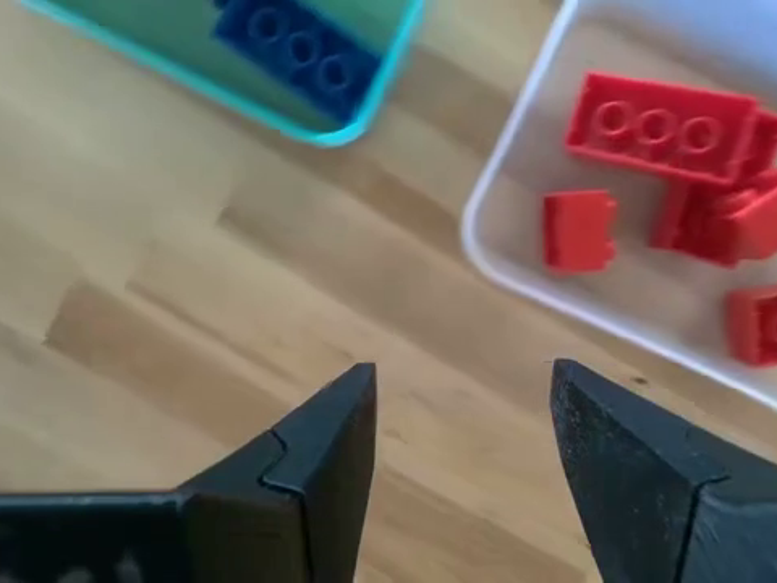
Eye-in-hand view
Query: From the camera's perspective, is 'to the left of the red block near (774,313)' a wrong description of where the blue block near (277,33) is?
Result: no
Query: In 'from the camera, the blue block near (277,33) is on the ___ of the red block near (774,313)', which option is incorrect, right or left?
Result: right
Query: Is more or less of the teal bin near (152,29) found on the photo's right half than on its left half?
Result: less
